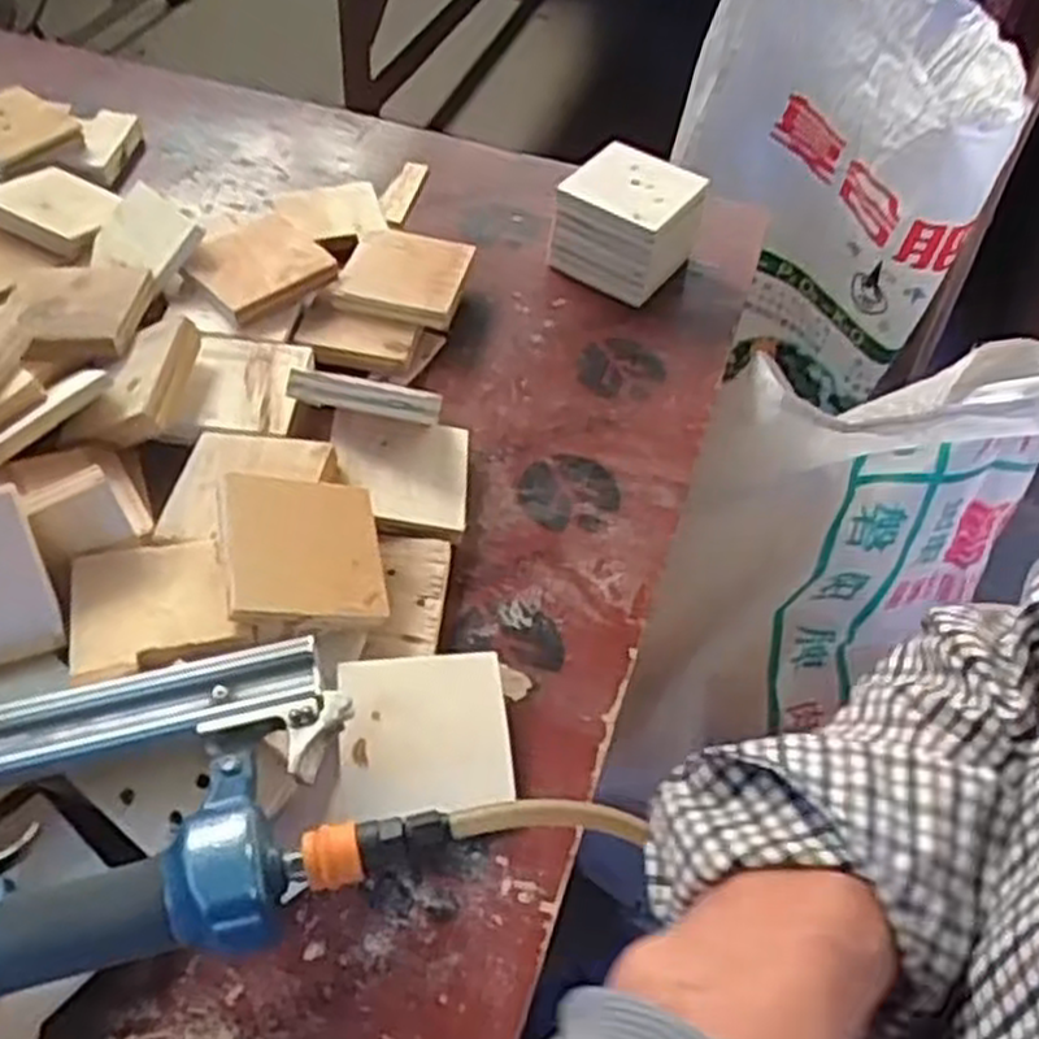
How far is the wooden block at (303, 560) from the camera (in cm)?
56.2
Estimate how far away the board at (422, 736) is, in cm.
54.7
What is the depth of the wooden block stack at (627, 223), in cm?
83.6
